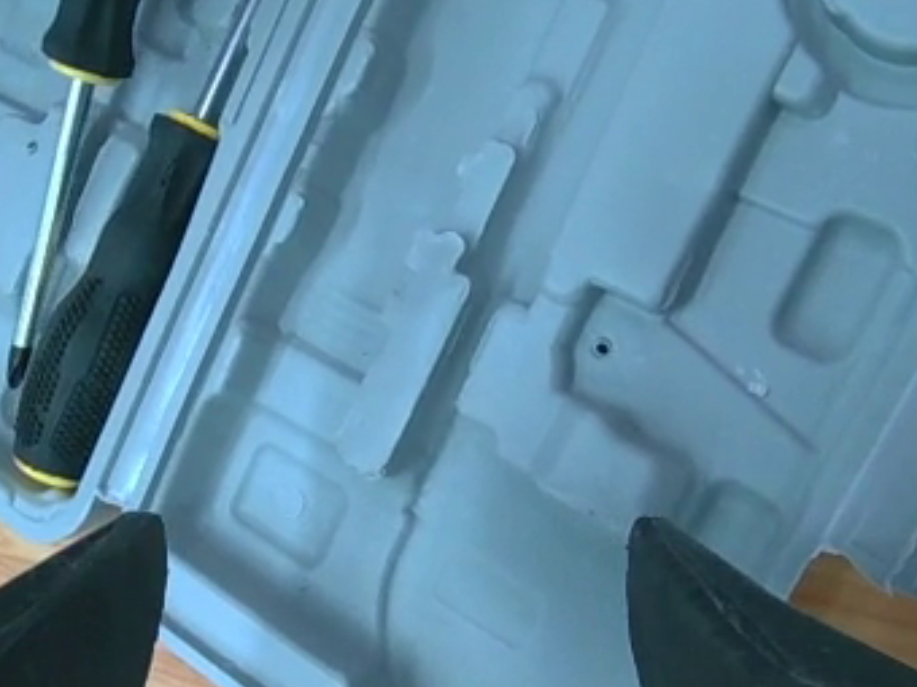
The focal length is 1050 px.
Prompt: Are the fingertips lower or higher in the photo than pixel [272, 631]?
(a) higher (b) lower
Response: (a)

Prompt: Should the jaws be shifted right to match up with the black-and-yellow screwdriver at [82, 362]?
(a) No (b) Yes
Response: (a)

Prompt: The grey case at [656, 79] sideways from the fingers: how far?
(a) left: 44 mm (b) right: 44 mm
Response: (b)

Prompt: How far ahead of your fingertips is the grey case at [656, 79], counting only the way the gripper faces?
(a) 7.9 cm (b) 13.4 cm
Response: (a)

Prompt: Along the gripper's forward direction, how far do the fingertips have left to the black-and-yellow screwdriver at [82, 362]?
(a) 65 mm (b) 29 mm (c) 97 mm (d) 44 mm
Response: (a)

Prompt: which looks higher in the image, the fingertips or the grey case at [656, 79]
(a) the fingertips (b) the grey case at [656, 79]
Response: (b)

